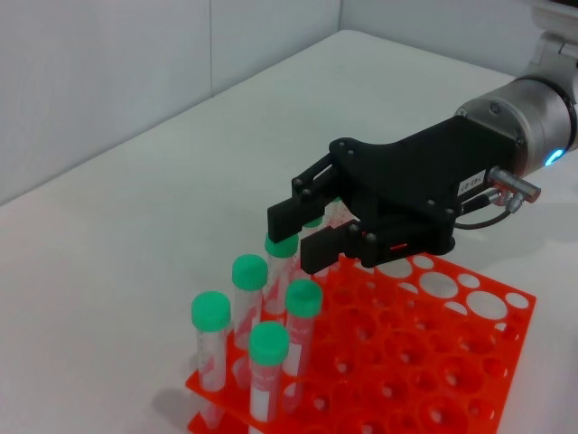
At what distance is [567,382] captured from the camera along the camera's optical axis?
429 mm

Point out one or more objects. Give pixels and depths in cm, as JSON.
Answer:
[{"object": "test tube", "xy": [282, 247], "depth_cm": 34.1}]

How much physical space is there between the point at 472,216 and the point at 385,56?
1.447 feet

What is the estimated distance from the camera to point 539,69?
1.191ft

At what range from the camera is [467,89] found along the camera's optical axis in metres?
0.855

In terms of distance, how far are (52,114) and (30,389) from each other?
0.279 meters

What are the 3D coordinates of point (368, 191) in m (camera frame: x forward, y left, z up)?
(0.294, -0.045, 0.015)

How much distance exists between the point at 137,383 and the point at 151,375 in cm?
1.1

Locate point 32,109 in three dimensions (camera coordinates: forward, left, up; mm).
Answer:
(523, 235, 103)

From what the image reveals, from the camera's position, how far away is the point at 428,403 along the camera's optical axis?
13.66 inches

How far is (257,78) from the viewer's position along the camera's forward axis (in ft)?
2.689

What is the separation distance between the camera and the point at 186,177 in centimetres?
60.0

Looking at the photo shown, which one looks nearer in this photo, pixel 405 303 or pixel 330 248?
pixel 330 248

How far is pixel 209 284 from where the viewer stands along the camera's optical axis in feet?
1.561

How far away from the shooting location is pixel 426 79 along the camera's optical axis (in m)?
0.876

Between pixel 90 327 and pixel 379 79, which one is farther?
pixel 379 79

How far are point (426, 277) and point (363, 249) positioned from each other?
241 mm

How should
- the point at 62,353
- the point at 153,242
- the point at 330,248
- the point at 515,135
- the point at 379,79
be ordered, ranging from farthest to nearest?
the point at 379,79
the point at 153,242
the point at 62,353
the point at 515,135
the point at 330,248
